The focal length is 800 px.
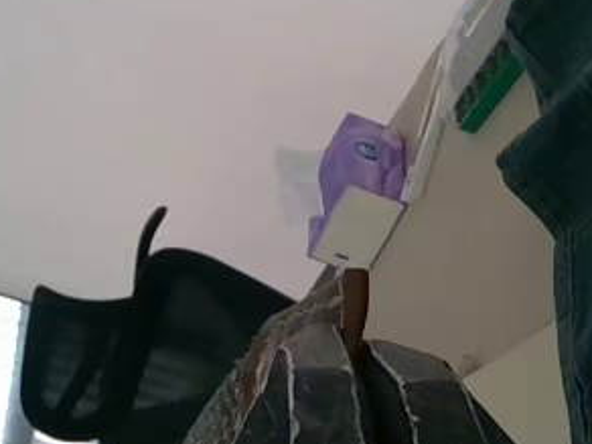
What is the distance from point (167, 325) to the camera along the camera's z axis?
111.8 cm

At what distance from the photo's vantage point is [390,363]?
7.9 centimetres

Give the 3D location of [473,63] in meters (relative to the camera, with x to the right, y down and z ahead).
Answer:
(0.130, -0.114, 0.588)

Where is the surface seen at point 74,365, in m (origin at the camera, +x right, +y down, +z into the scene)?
(-0.319, 0.209, 1.142)

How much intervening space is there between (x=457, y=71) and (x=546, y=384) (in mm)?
330

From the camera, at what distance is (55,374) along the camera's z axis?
1.149m

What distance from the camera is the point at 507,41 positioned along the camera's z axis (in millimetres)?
514

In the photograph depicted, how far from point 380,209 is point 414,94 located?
6.07 inches

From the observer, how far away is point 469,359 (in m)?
0.448

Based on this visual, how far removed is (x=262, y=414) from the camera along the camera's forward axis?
7.0cm

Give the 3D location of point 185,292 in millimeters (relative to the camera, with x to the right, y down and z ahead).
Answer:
(-149, 98, 1082)

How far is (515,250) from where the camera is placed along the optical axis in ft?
1.466

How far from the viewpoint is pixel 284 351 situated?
7.9 centimetres

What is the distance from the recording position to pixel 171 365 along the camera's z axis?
1.152m
